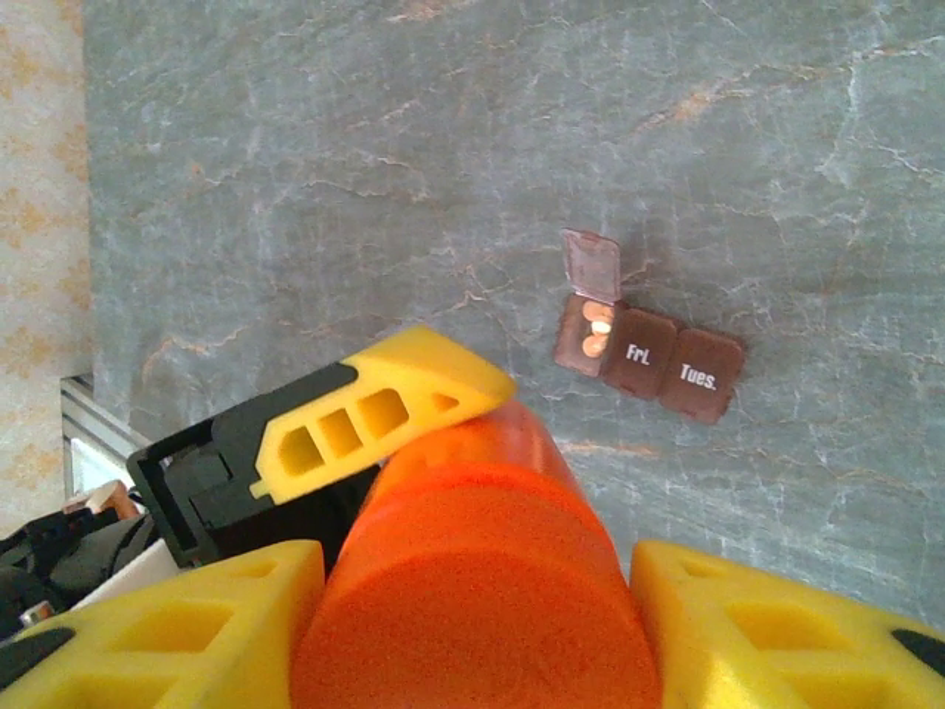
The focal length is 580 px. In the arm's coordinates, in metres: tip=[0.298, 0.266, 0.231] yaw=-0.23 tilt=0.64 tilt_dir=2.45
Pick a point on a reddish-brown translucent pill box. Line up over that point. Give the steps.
Reddish-brown translucent pill box: pixel (647, 355)
Where the gripper would land: (480, 566)
Offset right in the image ~ -0.032 m (as if seen from straight overhead; perspective puts the point's pixel right of the landing spot)
Offset up in the image ~ 0.002 m
Image right, in the arm's axes = (cos(yaw), sin(yaw)) = (cos(-0.23), sin(-0.23)) = (0.974, -0.228)
Image up, in the arm's axes = (-sin(yaw), cos(yaw)) = (0.228, 0.974)
Move = offset right * image right + offset up * image up = -0.032 * (0.974, -0.228) + 0.002 * (0.228, 0.974) = (-0.031, 0.009) m
Target = tip + move = (0.298, 0.266) + (-0.031, 0.009) = (0.267, 0.275) m
Length of the move = sqrt((-0.031)**2 + 0.009**2) = 0.032 m
Lined up before moving (within 0.02 m)? 0.032 >= 0.02, so no
